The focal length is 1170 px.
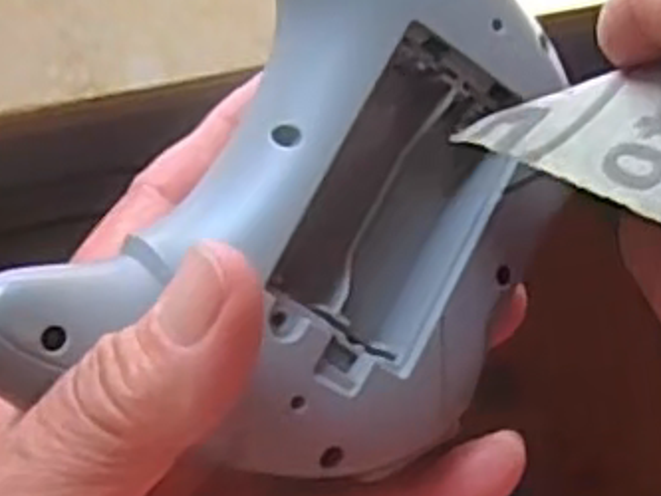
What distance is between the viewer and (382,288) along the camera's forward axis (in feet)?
0.804

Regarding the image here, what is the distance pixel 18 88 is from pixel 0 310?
0.155 meters

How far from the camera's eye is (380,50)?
0.224 meters

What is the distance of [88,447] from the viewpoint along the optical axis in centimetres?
18.4

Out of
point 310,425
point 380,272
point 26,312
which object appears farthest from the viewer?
point 380,272

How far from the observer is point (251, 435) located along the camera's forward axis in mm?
215

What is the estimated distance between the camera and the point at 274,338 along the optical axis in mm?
213

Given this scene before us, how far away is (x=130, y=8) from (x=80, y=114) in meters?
0.034

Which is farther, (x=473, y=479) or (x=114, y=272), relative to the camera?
(x=473, y=479)

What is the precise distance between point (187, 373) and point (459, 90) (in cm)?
8.7

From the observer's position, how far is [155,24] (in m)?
0.340

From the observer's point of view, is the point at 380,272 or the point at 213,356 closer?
the point at 213,356

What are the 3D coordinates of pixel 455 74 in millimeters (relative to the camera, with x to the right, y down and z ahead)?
(25, -35, 233)

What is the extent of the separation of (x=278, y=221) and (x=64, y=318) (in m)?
0.043

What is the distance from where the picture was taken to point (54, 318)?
19.6 cm

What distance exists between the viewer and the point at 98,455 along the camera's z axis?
0.602 feet

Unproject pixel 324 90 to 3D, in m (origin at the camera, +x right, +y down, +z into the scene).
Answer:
(-0.001, -0.030, 0.223)

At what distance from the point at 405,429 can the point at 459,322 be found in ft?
0.075

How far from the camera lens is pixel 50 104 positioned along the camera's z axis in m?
0.334

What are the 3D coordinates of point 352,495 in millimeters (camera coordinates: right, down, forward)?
(4, 49, 237)

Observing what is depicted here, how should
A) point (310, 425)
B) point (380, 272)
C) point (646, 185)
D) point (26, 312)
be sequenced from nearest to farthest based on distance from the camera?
1. point (646, 185)
2. point (26, 312)
3. point (310, 425)
4. point (380, 272)

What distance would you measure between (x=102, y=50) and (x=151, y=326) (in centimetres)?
16.9
